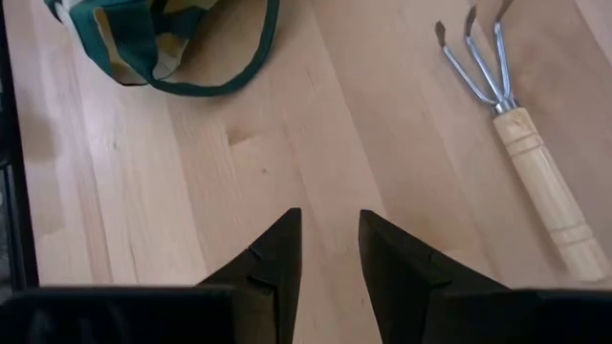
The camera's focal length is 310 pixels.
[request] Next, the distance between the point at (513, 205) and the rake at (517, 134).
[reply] 4.0cm
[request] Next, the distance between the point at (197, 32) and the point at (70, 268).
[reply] 23.8cm
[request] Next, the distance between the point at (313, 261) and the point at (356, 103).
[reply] 10.9cm
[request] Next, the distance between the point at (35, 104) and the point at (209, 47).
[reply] 21.2cm
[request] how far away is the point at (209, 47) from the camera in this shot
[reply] 25.2cm
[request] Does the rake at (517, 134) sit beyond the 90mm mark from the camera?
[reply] yes
